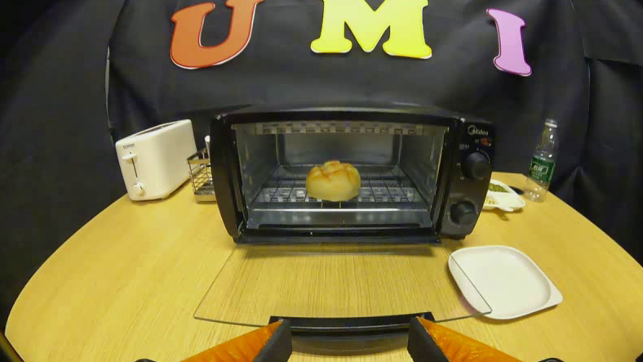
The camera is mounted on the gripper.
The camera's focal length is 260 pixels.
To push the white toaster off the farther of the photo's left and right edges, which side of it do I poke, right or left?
left
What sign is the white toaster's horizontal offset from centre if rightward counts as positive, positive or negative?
negative
